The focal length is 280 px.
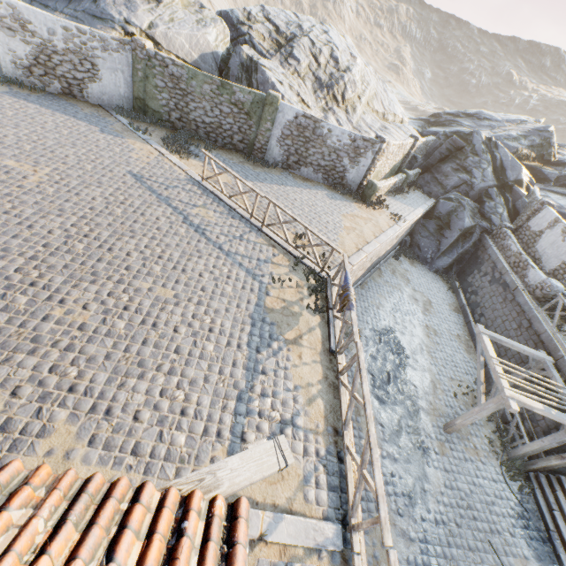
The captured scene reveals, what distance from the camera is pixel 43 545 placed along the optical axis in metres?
1.56

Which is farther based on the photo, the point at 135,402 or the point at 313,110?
the point at 313,110

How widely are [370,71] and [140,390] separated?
103 ft

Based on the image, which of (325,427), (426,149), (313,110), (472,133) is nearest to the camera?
(325,427)

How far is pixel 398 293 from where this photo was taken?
16.7m

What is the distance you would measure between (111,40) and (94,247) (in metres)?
11.3

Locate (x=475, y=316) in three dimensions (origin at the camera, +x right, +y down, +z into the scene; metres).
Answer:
(11.21, 1.93, 16.50)

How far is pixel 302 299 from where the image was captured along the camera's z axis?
28.7ft

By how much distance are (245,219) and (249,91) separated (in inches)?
285

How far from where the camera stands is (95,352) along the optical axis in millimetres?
5672

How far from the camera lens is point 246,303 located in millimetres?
7879

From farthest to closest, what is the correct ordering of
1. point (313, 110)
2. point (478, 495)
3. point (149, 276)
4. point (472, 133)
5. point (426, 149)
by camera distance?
1. point (426, 149)
2. point (472, 133)
3. point (313, 110)
4. point (478, 495)
5. point (149, 276)

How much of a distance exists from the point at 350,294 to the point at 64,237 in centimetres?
778

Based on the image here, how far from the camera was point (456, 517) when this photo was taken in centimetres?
881

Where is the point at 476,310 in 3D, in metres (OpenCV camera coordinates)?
(11.37, 1.64, 16.66)

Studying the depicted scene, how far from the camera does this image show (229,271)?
28.1 ft

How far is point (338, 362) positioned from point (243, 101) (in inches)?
520

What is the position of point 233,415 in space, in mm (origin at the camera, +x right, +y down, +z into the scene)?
(-999, 2644, 5660)

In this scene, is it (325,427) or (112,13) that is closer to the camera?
(325,427)

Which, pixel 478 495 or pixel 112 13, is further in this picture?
pixel 112 13

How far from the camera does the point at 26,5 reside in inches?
453

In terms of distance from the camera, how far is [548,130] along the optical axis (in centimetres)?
2309

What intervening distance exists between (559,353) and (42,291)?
17.5m
